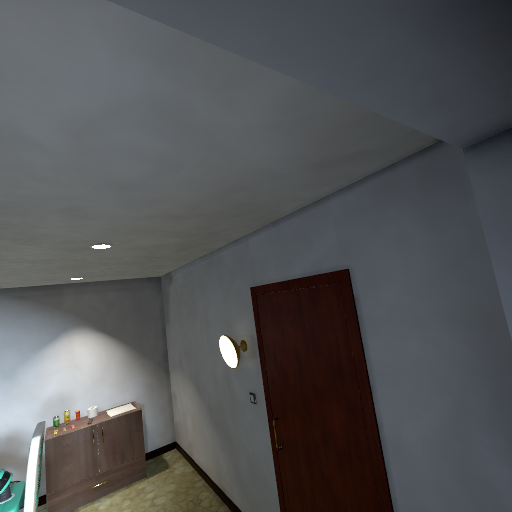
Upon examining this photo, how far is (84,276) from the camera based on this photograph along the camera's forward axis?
344.3cm

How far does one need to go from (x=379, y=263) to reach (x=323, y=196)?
20.22 inches

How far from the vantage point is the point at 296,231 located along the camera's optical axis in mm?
1889

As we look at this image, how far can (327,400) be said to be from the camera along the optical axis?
1.701 m

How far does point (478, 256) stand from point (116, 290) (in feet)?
13.939

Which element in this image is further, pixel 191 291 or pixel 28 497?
pixel 191 291

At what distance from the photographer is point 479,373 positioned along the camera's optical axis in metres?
1.079

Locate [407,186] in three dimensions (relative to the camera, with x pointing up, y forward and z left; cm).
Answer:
(31.1, 127.6, -67.9)

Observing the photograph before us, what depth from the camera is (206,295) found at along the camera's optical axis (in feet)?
10.226

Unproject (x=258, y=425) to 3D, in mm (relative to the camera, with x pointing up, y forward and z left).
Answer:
(-1401, 2354, -21)

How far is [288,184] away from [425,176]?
593mm

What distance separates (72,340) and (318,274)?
360.4 centimetres

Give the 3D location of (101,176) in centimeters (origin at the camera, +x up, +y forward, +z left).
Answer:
(29.7, 106.4, 57.7)

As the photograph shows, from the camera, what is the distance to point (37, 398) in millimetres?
3458

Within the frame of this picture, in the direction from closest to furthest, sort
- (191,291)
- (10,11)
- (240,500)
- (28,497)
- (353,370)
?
1. (10,11)
2. (353,370)
3. (28,497)
4. (240,500)
5. (191,291)

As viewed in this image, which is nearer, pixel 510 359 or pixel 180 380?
pixel 510 359

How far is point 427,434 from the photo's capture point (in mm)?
1244

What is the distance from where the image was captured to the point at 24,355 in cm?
346.8

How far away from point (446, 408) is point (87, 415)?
413.0 cm

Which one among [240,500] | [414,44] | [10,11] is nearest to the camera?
[414,44]

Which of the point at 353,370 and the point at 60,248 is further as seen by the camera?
the point at 60,248

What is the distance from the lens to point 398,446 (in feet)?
4.449

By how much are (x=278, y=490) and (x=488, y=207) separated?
259.1 cm
